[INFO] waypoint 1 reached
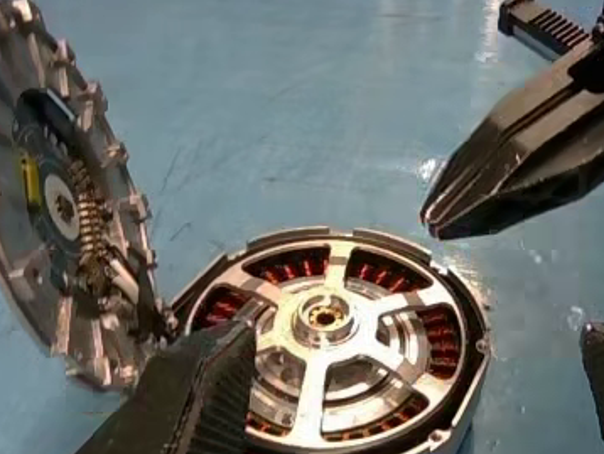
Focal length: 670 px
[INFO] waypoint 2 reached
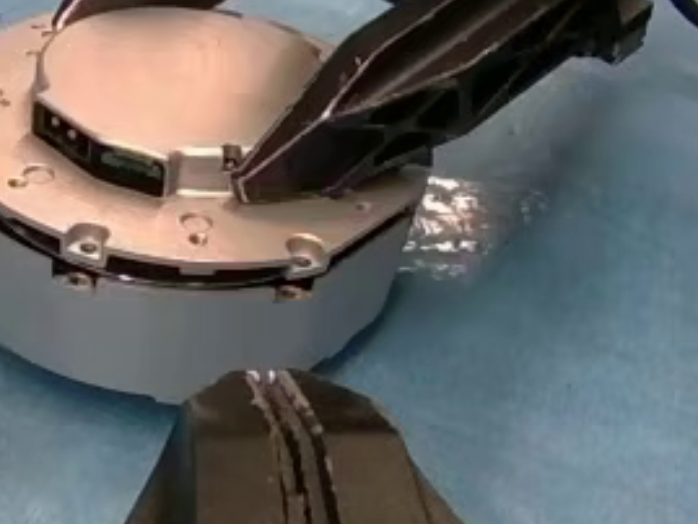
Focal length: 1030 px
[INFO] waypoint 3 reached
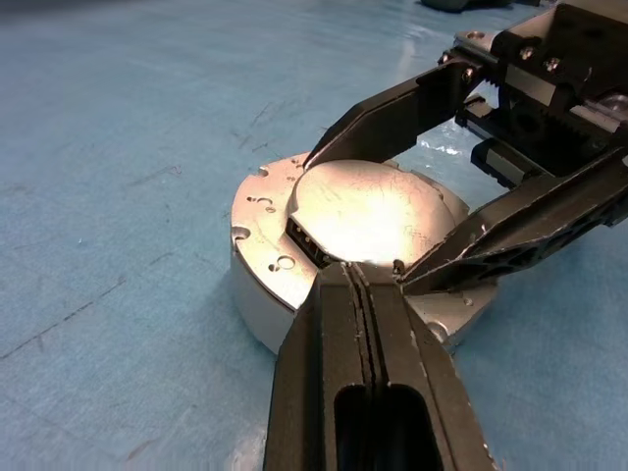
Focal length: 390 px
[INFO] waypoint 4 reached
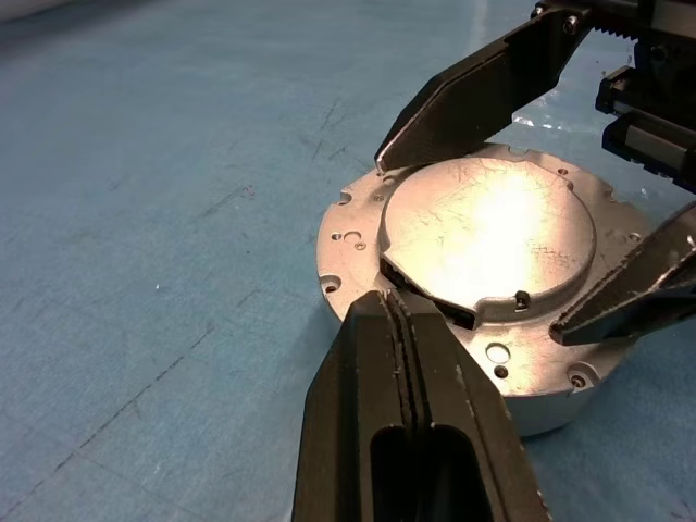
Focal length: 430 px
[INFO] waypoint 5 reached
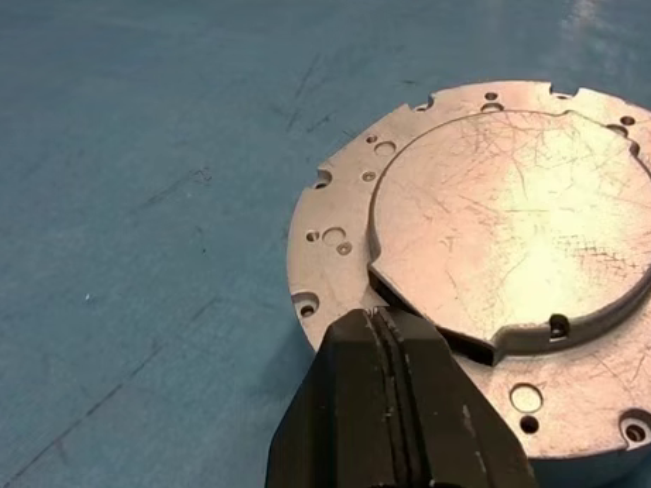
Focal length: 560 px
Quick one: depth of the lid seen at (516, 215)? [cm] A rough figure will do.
12
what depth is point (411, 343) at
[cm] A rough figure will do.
9
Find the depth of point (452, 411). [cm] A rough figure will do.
7
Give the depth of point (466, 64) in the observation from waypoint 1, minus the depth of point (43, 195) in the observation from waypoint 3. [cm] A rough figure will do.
22
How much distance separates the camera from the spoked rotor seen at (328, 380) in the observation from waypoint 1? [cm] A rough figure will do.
17
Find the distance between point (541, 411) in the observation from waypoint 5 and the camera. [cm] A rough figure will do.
10
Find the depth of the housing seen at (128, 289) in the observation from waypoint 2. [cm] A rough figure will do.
16
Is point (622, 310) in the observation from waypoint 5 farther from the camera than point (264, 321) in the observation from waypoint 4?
no
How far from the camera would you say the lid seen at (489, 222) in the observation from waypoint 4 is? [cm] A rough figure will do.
12
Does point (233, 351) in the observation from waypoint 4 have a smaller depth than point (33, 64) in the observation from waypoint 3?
yes
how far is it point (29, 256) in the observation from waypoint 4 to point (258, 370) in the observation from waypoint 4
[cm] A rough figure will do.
12
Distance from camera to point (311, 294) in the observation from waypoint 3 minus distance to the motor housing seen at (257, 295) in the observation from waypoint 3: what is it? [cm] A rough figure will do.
-3
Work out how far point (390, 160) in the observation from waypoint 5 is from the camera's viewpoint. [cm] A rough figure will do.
14
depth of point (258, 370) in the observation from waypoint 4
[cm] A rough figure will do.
14
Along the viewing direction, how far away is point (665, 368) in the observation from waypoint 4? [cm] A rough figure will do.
13
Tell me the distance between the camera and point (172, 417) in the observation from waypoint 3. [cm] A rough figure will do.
11
